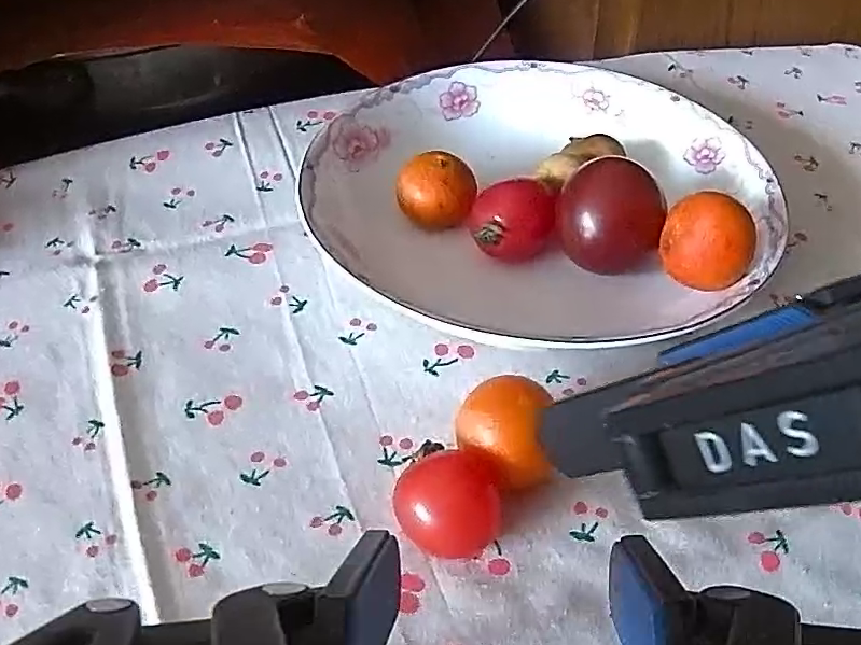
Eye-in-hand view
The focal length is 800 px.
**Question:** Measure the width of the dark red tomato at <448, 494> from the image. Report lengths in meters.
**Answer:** 0.029 meters

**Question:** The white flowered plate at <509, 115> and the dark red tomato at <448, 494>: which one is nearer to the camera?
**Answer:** the dark red tomato

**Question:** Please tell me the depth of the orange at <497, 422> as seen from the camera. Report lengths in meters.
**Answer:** 0.218 meters

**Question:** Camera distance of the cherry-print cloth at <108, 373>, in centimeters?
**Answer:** 25.3 centimeters

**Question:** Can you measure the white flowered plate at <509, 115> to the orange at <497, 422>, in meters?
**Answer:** 0.187 meters

